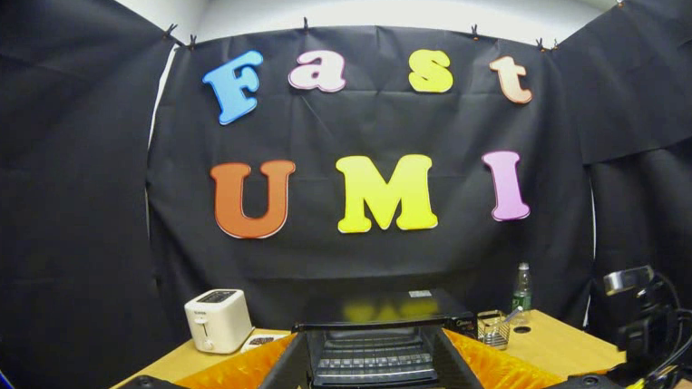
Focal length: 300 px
* **pixel [343, 253] distance from lens (cm):** 89
* **sensor-to-pixel [229, 228] distance (cm):** 92
* **pixel [229, 228] distance from pixel [610, 165] (cm):** 142
* **pixel [186, 231] z distance from camera (cm):** 90
* **pixel [500, 279] camera range (cm):** 86
* **closest to lens, pixel [568, 139] or pixel [610, 165]:** pixel [610, 165]
